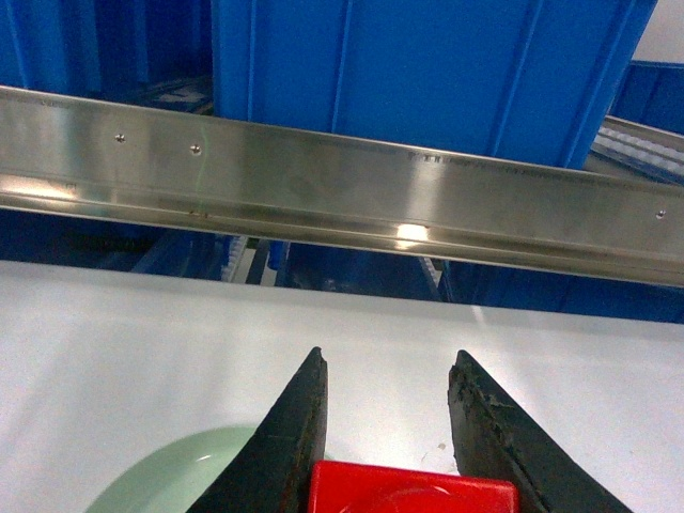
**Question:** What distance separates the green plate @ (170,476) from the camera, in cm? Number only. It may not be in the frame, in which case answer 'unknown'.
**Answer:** 27.4

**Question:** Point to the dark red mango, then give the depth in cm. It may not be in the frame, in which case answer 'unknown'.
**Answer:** unknown

